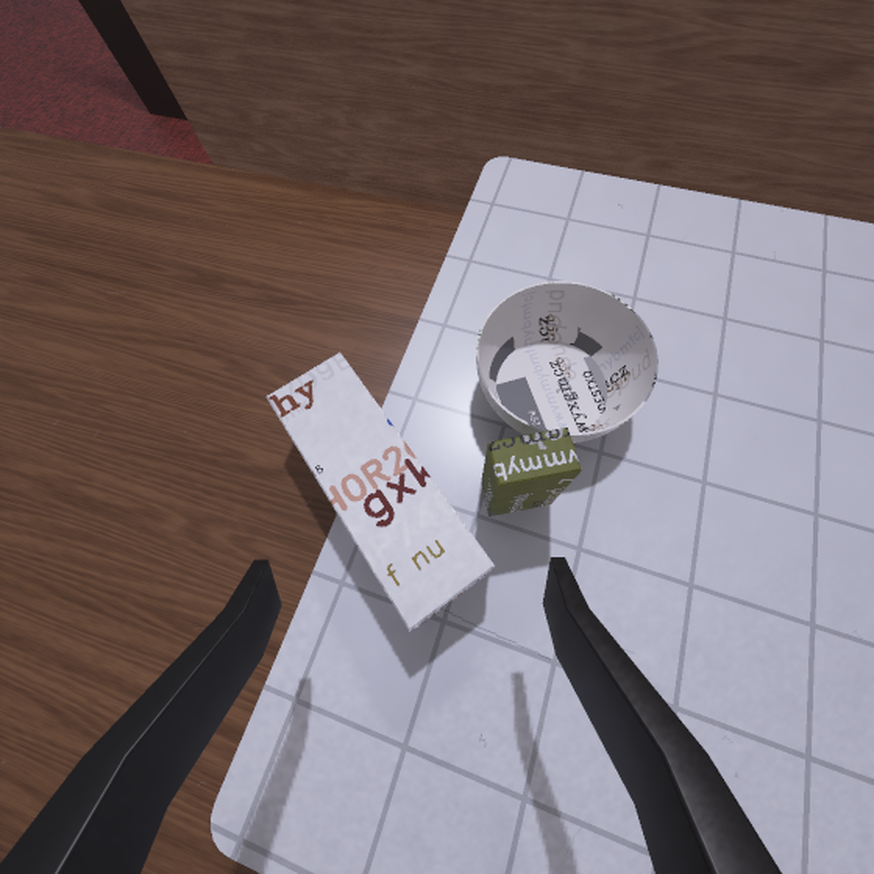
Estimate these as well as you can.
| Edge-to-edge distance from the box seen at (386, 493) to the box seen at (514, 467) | 17 mm |
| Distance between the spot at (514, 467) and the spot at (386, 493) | 56 mm |
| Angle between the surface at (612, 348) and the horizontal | 66° |
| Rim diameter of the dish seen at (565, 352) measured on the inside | 85 mm |
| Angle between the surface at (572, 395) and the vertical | 90° |
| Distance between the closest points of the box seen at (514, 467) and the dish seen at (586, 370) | 7 mm |
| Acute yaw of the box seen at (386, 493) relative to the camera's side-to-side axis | 55° |
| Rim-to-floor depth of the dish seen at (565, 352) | 36 mm |
